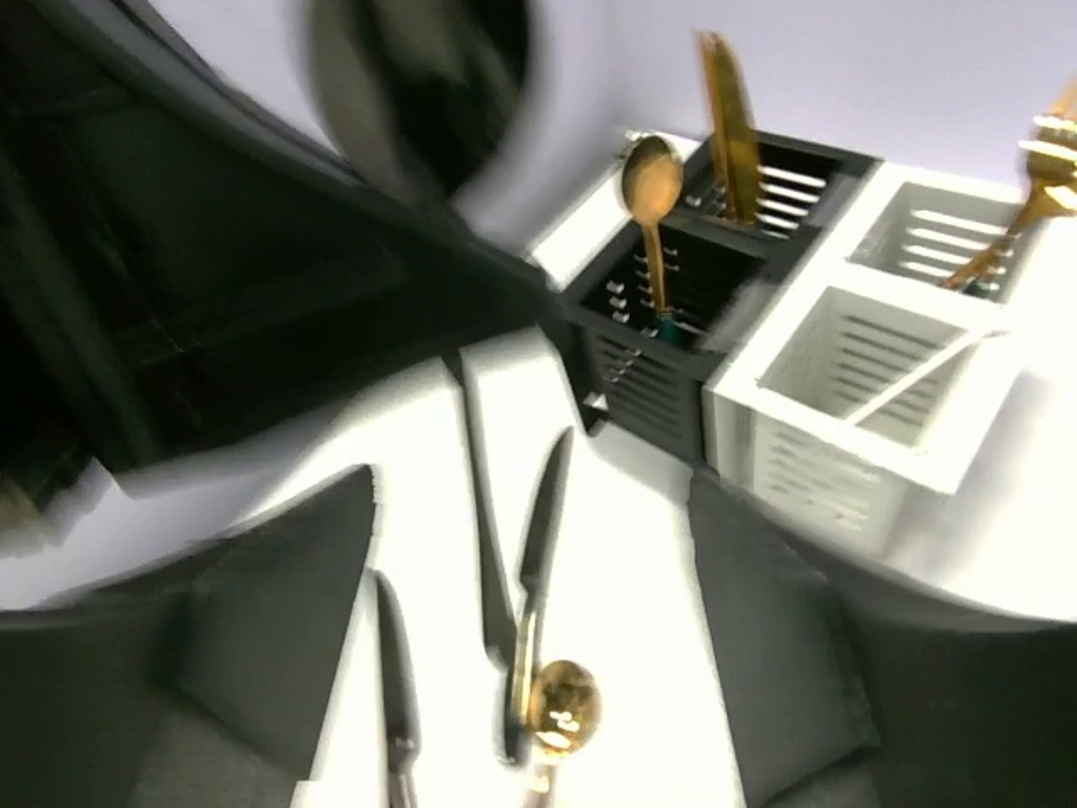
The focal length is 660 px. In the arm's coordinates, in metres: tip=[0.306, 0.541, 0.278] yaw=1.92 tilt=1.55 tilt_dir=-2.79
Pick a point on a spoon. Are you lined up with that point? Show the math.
Spoon: at (562, 706)
Spot straight below the gripper: (662, 737)
Error right in the picture ≈ -0.048 m
Error up in the picture ≈ 0.013 m
Picture right, in the arm's axes = (cos(yaw), sin(yaw)) = (cos(1.92), sin(1.92)) = (-0.342, 0.940)
Picture up, in the arm's axes = (-sin(yaw), cos(yaw)) = (-0.940, -0.342)
Move = error right · picture right + error up · picture up = -0.048 · (-0.342, 0.940) + 0.013 · (-0.940, -0.342) = (0.004, -0.050) m
Target = tip + move = (0.306, 0.541) + (0.004, -0.050) = (0.310, 0.491) m
Distance to move = √(0.004² + (-0.050)²) = 0.050 m
Lined up (within 0.02 m)? 0.050 ≥ 0.02, so no
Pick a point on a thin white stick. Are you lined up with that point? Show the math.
Thin white stick: at (978, 335)
Spot straight below the gripper: (662, 737)
Error right in the picture ≈ 0.172 m
Error up in the picture ≈ 0.130 m
Picture right, in the arm's axes = (cos(yaw), sin(yaw)) = (cos(1.92), sin(1.92)) = (-0.342, 0.940)
Picture up, in the arm's axes = (-sin(yaw), cos(yaw)) = (-0.940, -0.342)
Move = error right · picture right + error up · picture up = 0.172 · (-0.342, 0.940) + 0.130 · (-0.940, -0.342) = (-0.181, 0.117) m
Target = tip + move = (0.306, 0.541) + (-0.181, 0.117) = (0.125, 0.658) m
Distance to move = √((-0.181)² + 0.117²) = 0.216 m
Lined up (within 0.02 m)? 0.216 ≥ 0.02, so no
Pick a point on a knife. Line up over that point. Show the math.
Knife: at (734, 147)
Spot straight below the gripper: (662, 737)
Error right in the picture ≈ 0.092 m
Error up in the picture ≈ 0.300 m
Picture right, in the arm's axes = (cos(yaw), sin(yaw)) = (cos(1.92), sin(1.92)) = (-0.342, 0.940)
Picture up, in the arm's axes = (-sin(yaw), cos(yaw)) = (-0.940, -0.342)
Move = error right · picture right + error up · picture up = 0.092 · (-0.342, 0.940) + 0.300 · (-0.940, -0.342) = (-0.313, -0.016) m
Target = tip + move = (0.306, 0.541) + (-0.313, -0.016) = (-0.007, 0.525) m
Distance to move = √((-0.313)² + (-0.016)²) = 0.313 m
Already lined up (within 0.02 m)? 0.313 ≥ 0.02, so no
